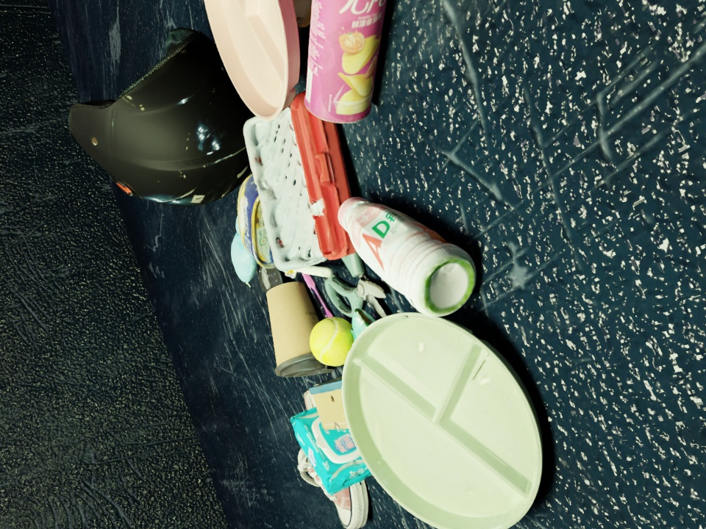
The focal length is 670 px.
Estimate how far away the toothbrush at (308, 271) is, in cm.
94.4
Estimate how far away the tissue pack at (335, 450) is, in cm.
96.7
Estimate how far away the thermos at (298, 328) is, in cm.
100.9
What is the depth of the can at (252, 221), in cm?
99.7
